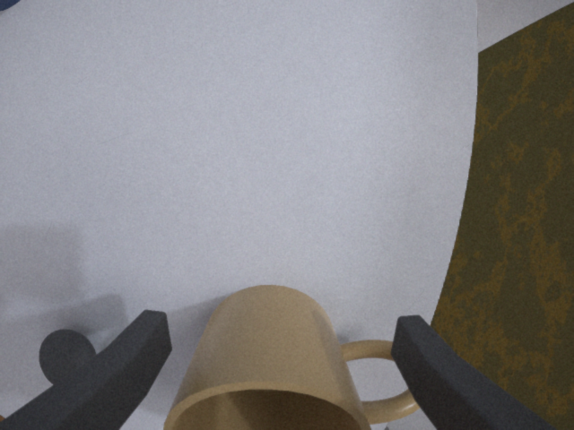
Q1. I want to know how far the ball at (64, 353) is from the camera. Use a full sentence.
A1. The distance from the camera to the ball at (64, 353) comes out to 0.122m.

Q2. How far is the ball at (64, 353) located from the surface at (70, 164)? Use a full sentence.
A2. distance from the ball at (64, 353) to the surface at (70, 164) is roughly 0.108m

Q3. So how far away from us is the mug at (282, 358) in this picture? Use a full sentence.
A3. From where the picture was taken, the mug at (282, 358) is about 0.086m away.

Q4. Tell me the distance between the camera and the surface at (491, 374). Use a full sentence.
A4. Seen from the camera, the surface at (491, 374) lies at a depth of 0.365m.

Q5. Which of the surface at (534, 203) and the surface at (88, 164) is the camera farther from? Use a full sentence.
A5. Comparing the surface at (88, 164) and the surface at (534, 203), the more distant object is the surface at (534, 203).

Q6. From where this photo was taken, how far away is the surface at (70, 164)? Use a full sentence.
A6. In camera coordinates, the surface at (70, 164) has a depth of 0.140m.

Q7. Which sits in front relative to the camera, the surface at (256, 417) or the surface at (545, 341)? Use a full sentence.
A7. Between the surface at (545, 341) and the surface at (256, 417), the nearer to the camera turns out to be the surface at (256, 417).

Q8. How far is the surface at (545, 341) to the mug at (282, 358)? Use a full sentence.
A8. As the crow flies, the surface at (545, 341) to the mug at (282, 358) is 0.430m.

